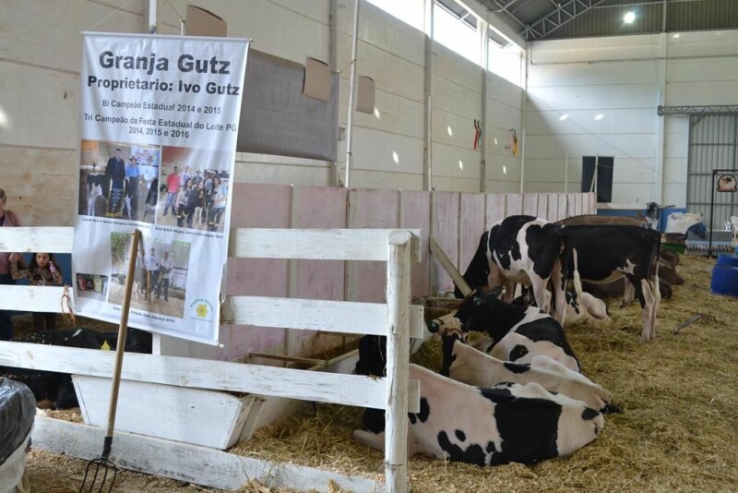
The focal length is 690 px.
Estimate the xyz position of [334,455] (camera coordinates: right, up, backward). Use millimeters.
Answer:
(-207, -1253, -4168)

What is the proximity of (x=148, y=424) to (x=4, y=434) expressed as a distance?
3.09 feet

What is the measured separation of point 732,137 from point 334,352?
88.8ft

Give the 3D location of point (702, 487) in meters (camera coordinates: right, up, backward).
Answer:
(1.91, -1.38, -3.98)

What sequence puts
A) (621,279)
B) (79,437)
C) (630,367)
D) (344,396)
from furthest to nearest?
(621,279), (630,367), (79,437), (344,396)

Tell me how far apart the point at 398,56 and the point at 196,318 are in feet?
52.9

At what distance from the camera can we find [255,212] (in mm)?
5344

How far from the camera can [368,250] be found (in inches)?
139

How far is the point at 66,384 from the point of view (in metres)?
4.95

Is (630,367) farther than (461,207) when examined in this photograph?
No

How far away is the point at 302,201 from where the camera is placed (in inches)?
240

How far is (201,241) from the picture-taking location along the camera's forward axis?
12.4ft

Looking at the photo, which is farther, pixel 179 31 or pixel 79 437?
pixel 179 31

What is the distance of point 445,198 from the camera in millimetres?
9906

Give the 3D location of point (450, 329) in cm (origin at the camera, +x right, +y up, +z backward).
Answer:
(68, -69, -581)

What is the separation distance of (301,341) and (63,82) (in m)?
5.17

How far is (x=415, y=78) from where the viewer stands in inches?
791

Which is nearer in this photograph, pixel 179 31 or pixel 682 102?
pixel 179 31

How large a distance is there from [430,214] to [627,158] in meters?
22.9

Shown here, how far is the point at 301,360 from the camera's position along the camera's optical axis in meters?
5.32

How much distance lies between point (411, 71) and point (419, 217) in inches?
463

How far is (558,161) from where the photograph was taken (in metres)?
30.9

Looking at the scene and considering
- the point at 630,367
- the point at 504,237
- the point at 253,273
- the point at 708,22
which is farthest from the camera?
the point at 708,22
